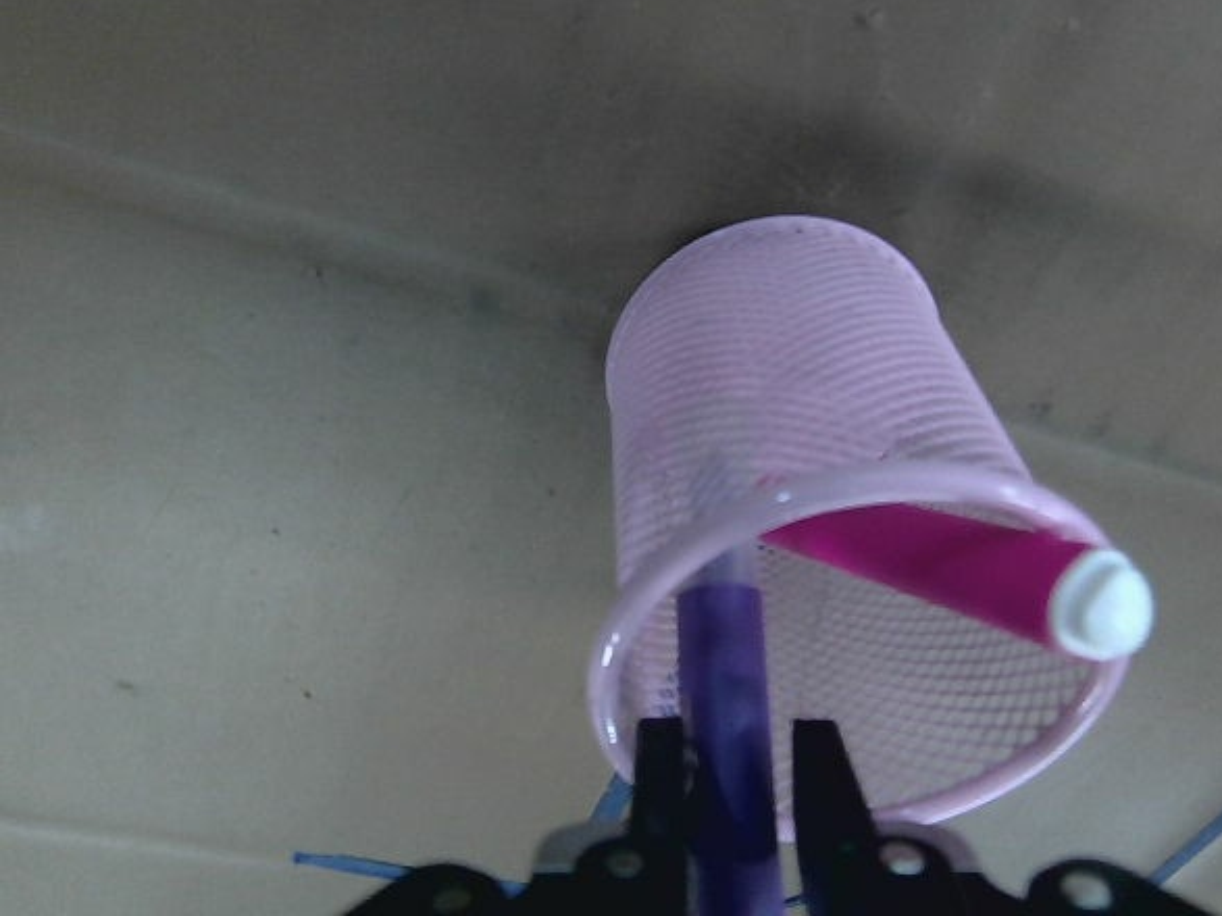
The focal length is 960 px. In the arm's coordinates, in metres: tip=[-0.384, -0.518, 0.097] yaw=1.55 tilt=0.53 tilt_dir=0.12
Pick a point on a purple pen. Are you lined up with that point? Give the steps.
Purple pen: pixel (729, 677)
Spot straight below the gripper: (745, 766)
Offset right in the image ≈ -0.002 m
Offset up in the image ≈ 0.019 m
Image right, in the arm's axes = (cos(yaw), sin(yaw)) = (cos(1.55), sin(1.55)) = (0.021, 1.000)
Image up, in the arm's axes = (-sin(yaw), cos(yaw)) = (-1.000, 0.021)
Move = offset right * image right + offset up * image up = -0.002 * (0.021, 1.000) + 0.019 * (-1.000, 0.021) = (-0.019, -0.002) m
Goal = tip + move = (-0.384, -0.518) + (-0.019, -0.002) = (-0.403, -0.520) m
Distance to move = sqrt((-0.019)^2 + (-0.002)^2) = 0.019 m
Lined up (within 0.02 m)? 0.019 < 0.02, so yes
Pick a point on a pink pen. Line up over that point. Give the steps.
Pink pen: pixel (937, 565)
Spot straight below the gripper: (745, 766)
Offset right in the image ≈ 0.032 m
Offset up in the image ≈ 0.030 m
Image right, in the arm's axes = (cos(yaw), sin(yaw)) = (cos(1.55), sin(1.55)) = (0.021, 1.000)
Image up, in the arm's axes = (-sin(yaw), cos(yaw)) = (-1.000, 0.021)
Move = offset right * image right + offset up * image up = 0.032 * (0.021, 1.000) + 0.030 * (-1.000, 0.021) = (-0.029, 0.033) m
Goal = tip + move = (-0.384, -0.518) + (-0.029, 0.033) = (-0.413, -0.485) m
Distance to move = sqrt((-0.029)^2 + 0.033^2) = 0.044 m
Lined up to begin with (within 0.02 m)? 0.044 >= 0.02, so no
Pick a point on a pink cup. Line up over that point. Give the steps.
Pink cup: pixel (792, 354)
Spot straight below the gripper: (745, 766)
Offset right in the image ≈ 0.013 m
Offset up in the image ≈ 0.050 m
Image right, in the arm's axes = (cos(yaw), sin(yaw)) = (cos(1.55), sin(1.55)) = (0.021, 1.000)
Image up, in the arm's axes = (-sin(yaw), cos(yaw)) = (-1.000, 0.021)
Move = offset right * image right + offset up * image up = 0.013 * (0.021, 1.000) + 0.050 * (-1.000, 0.021) = (-0.050, 0.014) m
Goal = tip + move = (-0.384, -0.518) + (-0.050, 0.014) = (-0.434, -0.504) m
Distance to move = sqrt((-0.050)^2 + 0.014^2) = 0.052 m
Lined up to begin with (within 0.02 m)? 0.052 >= 0.02, so no
